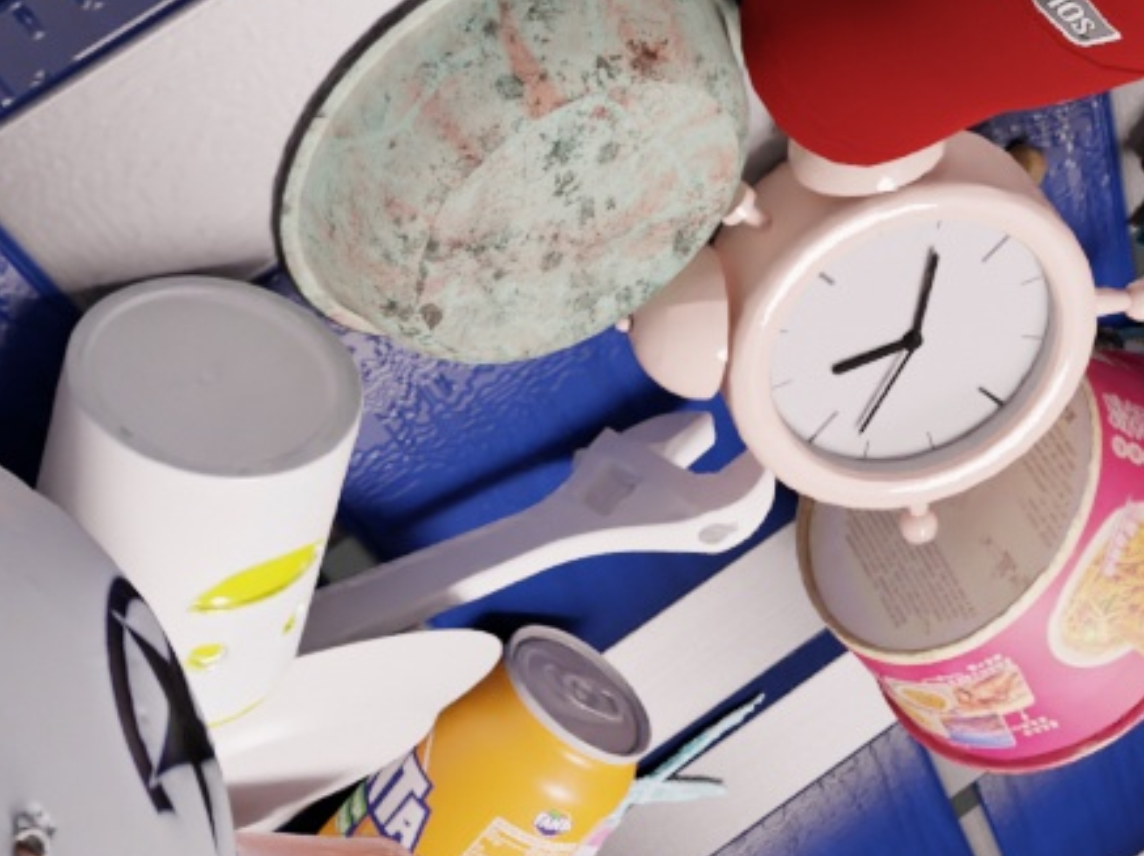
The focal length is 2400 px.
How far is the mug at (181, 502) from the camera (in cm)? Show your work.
Endpoints: (215, 277), (218, 727)
Actual span ≈ 12.7 cm
Apparent span = √((218 − 215)² + (727 − 277)²) = 450 px
Depth = focal length × actual span / apparent span = 2400 × 12.7 / 450 = 67.7 cm
